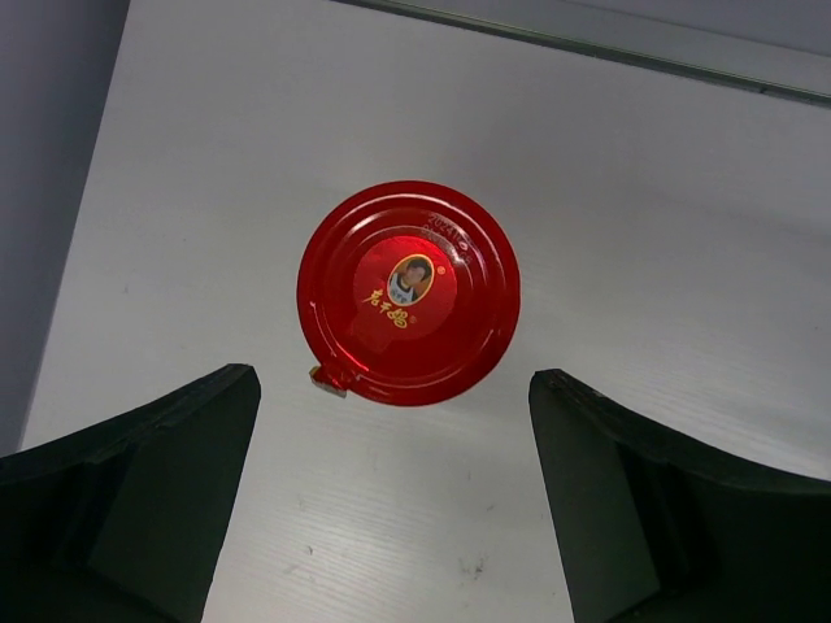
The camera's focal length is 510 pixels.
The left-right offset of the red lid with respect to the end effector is 0.2 inches to the right.
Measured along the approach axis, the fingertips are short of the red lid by 0.7 inches.
